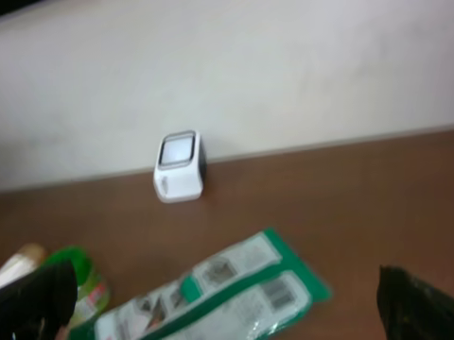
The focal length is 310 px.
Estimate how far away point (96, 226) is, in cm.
59.6
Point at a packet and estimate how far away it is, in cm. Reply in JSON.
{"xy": [248, 292], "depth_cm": 35.7}
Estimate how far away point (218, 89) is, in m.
0.613
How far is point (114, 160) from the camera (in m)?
0.760
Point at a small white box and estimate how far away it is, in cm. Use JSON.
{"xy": [179, 175], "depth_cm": 57.2}
